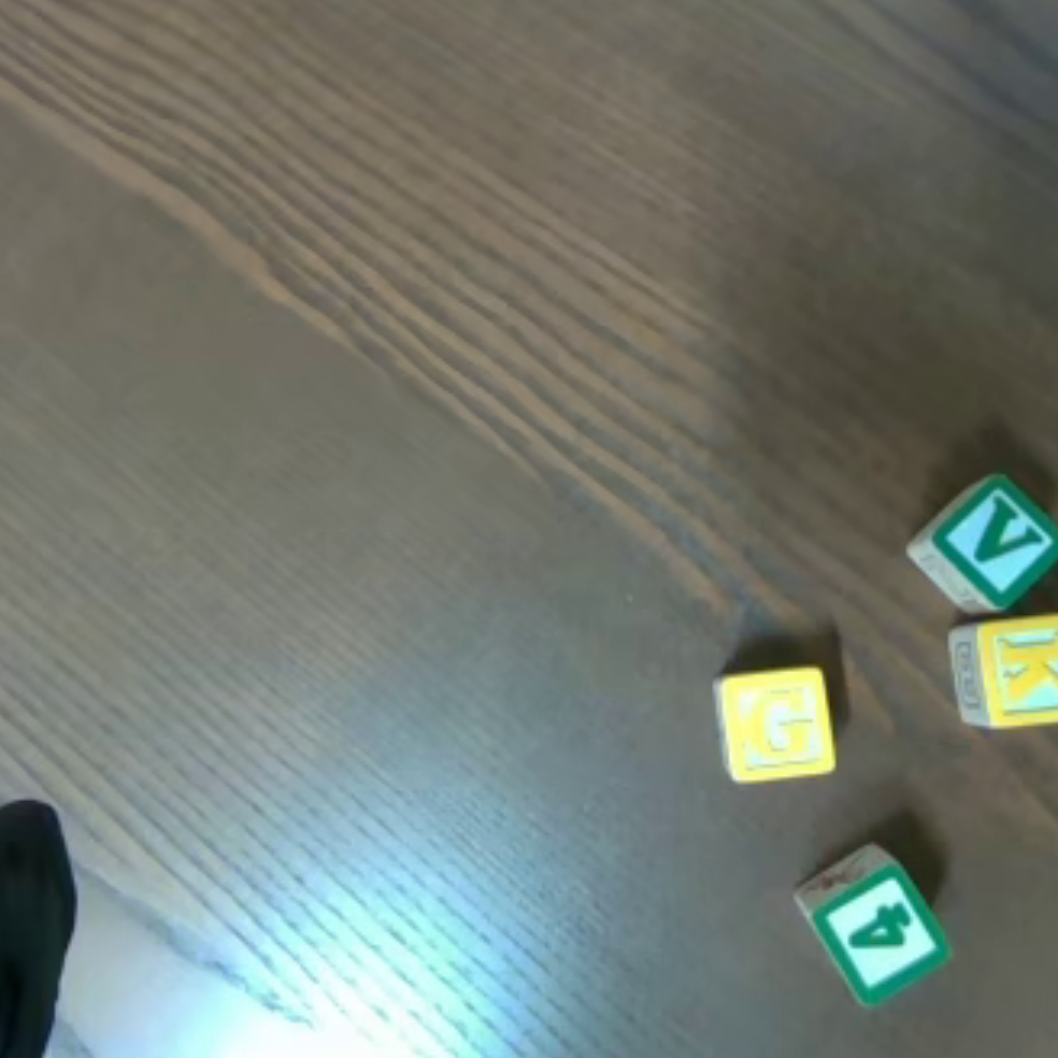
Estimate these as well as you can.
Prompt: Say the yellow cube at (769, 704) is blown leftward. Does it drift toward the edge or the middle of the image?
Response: the middle

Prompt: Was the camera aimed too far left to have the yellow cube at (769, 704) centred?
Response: yes

